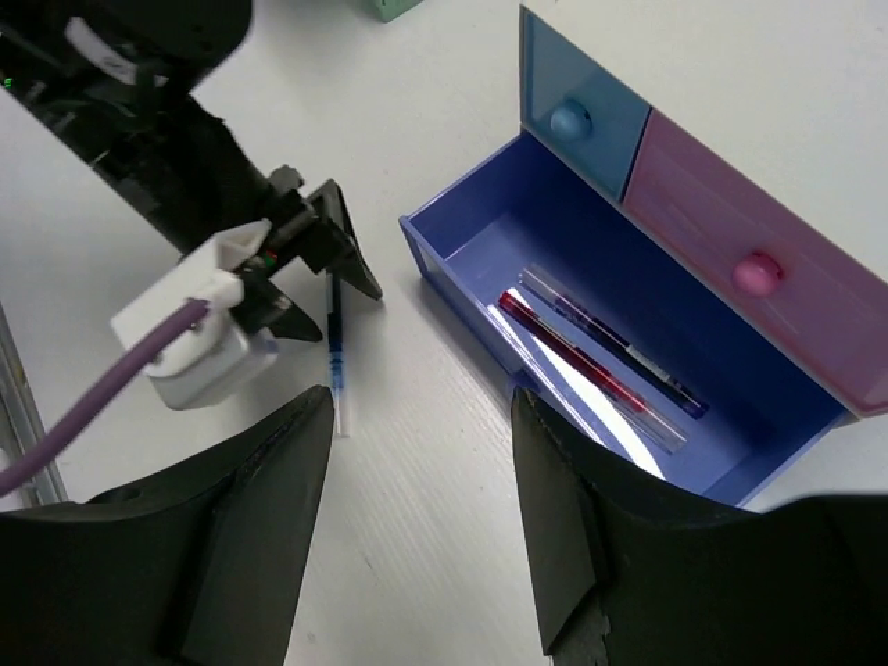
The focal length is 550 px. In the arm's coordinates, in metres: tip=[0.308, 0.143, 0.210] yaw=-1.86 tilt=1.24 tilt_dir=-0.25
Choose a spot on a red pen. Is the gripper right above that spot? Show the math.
Red pen: pixel (575, 353)
Spot straight below the gripper: (468, 479)
Error right in the image: about 0.068 m
Error up in the image: about 0.078 m
Image right, in the arm's axes = (cos(yaw), sin(yaw)) = (cos(-1.86), sin(-1.86)) = (-0.285, -0.958)
Image up, in the arm's axes = (-sin(yaw), cos(yaw)) = (0.958, -0.285)
Move = error right * image right + error up * image up = 0.068 * (-0.285, -0.958) + 0.078 * (0.958, -0.285) = (0.055, -0.087) m
Goal = tip + move = (0.308, 0.143) + (0.055, -0.087) = (0.363, 0.056) m
Length of the move = sqrt(0.055^2 + (-0.087)^2) = 0.103 m
Lined up (within 0.02 m)? 0.103 >= 0.02, so no
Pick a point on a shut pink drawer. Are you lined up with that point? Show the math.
Shut pink drawer: pixel (737, 264)
Spot straight below the gripper: (468, 479)
Error right in the image: about 0.126 m
Error up in the image: about 0.080 m
Image right, in the arm's axes = (cos(yaw), sin(yaw)) = (cos(-1.86), sin(-1.86)) = (-0.285, -0.958)
Image up, in the arm's axes = (-sin(yaw), cos(yaw)) = (0.958, -0.285)
Move = error right * image right + error up * image up = 0.126 * (-0.285, -0.958) + 0.080 * (0.958, -0.285) = (0.041, -0.144) m
Goal = tip + move = (0.308, 0.143) + (0.041, -0.144) = (0.349, -0.001) m
Length of the move = sqrt(0.041^2 + (-0.144)^2) = 0.150 m
Lined up (within 0.02 m)? 0.150 >= 0.02, so no
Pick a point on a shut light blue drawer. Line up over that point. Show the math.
Shut light blue drawer: pixel (582, 125)
Spot straight below the gripper: (468, 479)
Error right in the image: about 0.063 m
Error up in the image: about 0.152 m
Image right, in the arm's axes = (cos(yaw), sin(yaw)) = (cos(-1.86), sin(-1.86)) = (-0.285, -0.958)
Image up, in the arm's axes = (-sin(yaw), cos(yaw)) = (0.958, -0.285)
Move = error right * image right + error up * image up = 0.063 * (-0.285, -0.958) + 0.152 * (0.958, -0.285) = (0.128, -0.104) m
Goal = tip + move = (0.308, 0.143) + (0.128, -0.104) = (0.436, 0.039) m
Length of the move = sqrt(0.128^2 + (-0.104)^2) = 0.165 m
Lined up to begin with (within 0.02 m)? 0.165 >= 0.02, so no
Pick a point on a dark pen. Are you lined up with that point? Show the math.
Dark pen: pixel (619, 346)
Spot straight below the gripper: (468, 479)
Error right in the image: about 0.096 m
Error up in the image: about 0.081 m
Image right, in the arm's axes = (cos(yaw), sin(yaw)) = (cos(-1.86), sin(-1.86)) = (-0.285, -0.958)
Image up, in the arm's axes = (-sin(yaw), cos(yaw)) = (0.958, -0.285)
Move = error right * image right + error up * image up = 0.096 * (-0.285, -0.958) + 0.081 * (0.958, -0.285) = (0.050, -0.115) m
Goal = tip + move = (0.308, 0.143) + (0.050, -0.115) = (0.358, 0.028) m
Length of the move = sqrt(0.050^2 + (-0.115)^2) = 0.125 m
Lined up (within 0.02 m)? 0.125 >= 0.02, so no
